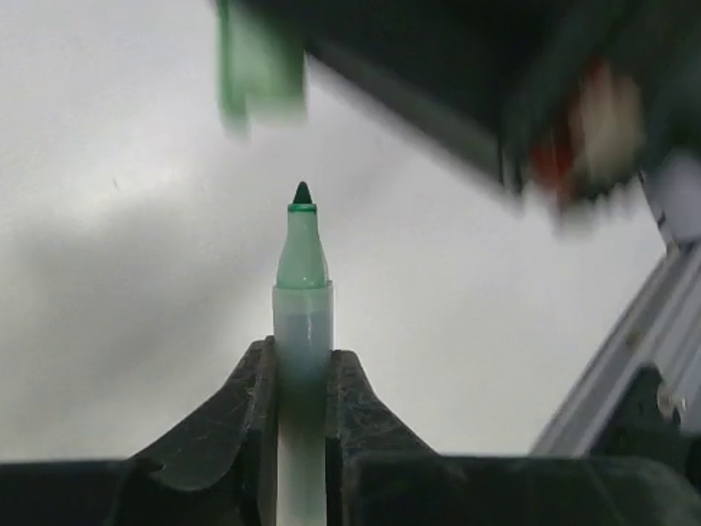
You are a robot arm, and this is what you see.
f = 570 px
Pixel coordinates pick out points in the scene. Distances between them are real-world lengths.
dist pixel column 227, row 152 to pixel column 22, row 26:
4.1 inches.
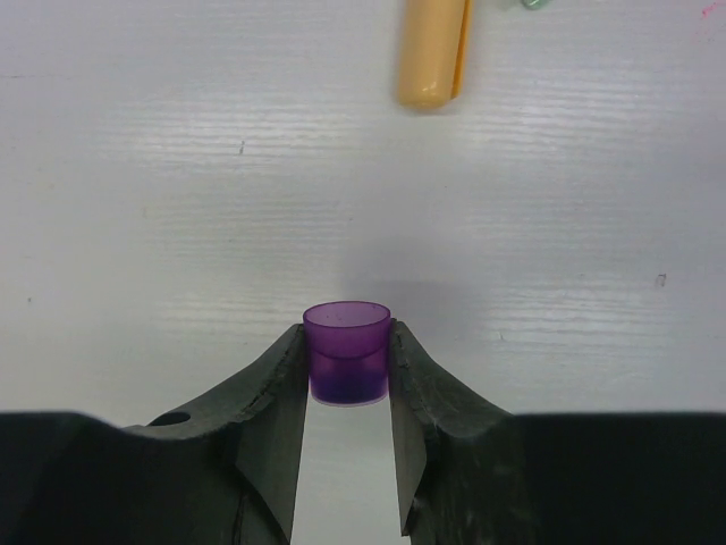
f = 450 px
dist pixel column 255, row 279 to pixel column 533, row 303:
4.4 inches.
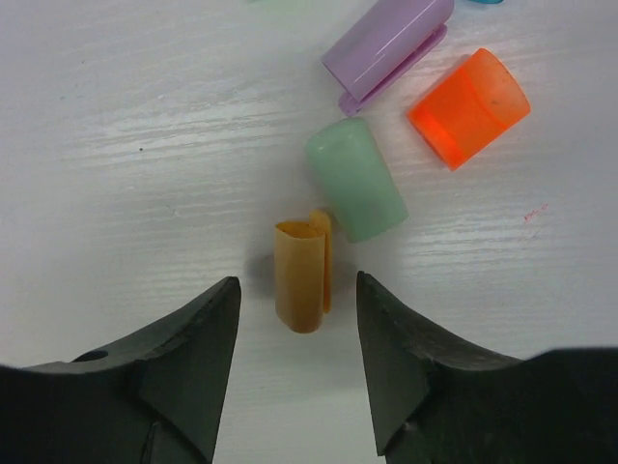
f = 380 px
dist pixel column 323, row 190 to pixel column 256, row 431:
4.9 inches.
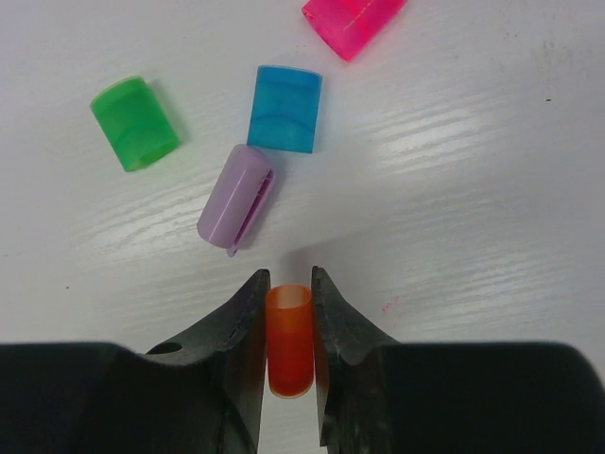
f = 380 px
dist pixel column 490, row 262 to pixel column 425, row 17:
4.0 inches.
